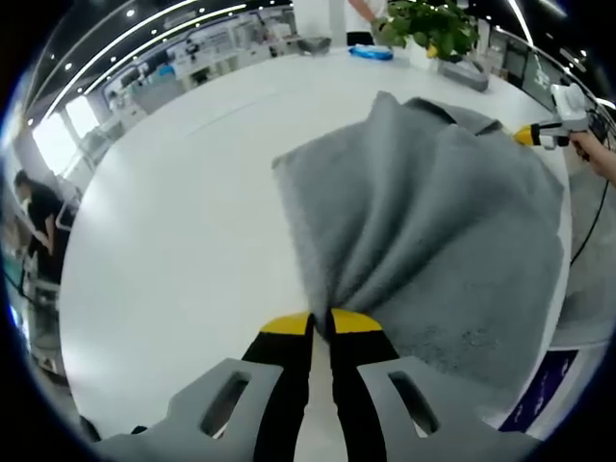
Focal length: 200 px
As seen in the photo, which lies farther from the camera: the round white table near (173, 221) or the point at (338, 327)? The round white table near (173, 221), by depth.
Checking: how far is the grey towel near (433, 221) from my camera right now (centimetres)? 13.1 centimetres or so.
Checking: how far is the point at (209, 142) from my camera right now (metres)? Approximately 0.289 metres.
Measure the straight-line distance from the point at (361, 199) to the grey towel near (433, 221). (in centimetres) The distance is about 6.0 centimetres.
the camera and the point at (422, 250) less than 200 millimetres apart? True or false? True.
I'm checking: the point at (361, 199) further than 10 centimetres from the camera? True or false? True.
